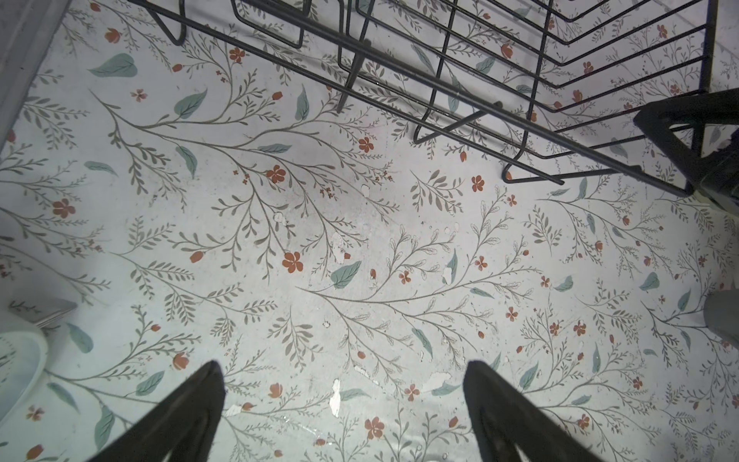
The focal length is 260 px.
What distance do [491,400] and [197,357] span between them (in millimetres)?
220

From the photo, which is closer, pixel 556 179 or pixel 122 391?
pixel 122 391

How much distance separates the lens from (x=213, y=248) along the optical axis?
0.216m

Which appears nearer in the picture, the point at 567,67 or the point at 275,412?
the point at 275,412

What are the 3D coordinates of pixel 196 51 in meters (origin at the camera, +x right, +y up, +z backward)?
(-0.132, 0.143, -0.221)

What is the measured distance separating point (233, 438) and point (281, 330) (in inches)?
3.52

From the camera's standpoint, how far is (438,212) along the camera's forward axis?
258 millimetres

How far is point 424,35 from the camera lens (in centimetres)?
26.4

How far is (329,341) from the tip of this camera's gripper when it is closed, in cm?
14.4

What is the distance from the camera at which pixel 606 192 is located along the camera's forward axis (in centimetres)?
29.7

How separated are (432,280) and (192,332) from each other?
21.5cm

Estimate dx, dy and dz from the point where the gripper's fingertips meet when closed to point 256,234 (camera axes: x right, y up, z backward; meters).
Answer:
(-0.082, 0.046, -0.128)

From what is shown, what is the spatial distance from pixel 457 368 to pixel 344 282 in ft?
0.460

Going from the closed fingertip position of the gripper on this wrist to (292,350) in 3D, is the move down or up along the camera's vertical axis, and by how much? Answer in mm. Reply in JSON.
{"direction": "down", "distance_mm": 48}

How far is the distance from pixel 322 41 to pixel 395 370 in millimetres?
297

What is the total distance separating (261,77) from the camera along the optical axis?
23.0cm

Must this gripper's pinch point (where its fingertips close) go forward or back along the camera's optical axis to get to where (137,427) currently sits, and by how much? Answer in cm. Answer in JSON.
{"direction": "back", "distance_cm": 3.0}

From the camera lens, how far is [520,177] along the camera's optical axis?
277mm

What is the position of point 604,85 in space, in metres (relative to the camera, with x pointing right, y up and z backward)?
(0.300, 0.158, -0.305)

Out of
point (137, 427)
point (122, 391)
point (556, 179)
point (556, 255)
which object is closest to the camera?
point (137, 427)

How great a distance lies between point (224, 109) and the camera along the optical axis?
223 millimetres

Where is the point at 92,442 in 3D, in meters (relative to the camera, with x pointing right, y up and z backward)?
(-0.197, -0.153, -0.196)

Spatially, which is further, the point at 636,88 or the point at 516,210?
the point at 636,88

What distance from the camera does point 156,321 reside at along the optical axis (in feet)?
0.678

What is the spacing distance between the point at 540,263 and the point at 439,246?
12.0 centimetres

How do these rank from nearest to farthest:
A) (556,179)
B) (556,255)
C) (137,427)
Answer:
(137,427), (556,179), (556,255)

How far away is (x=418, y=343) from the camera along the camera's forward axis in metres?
0.248
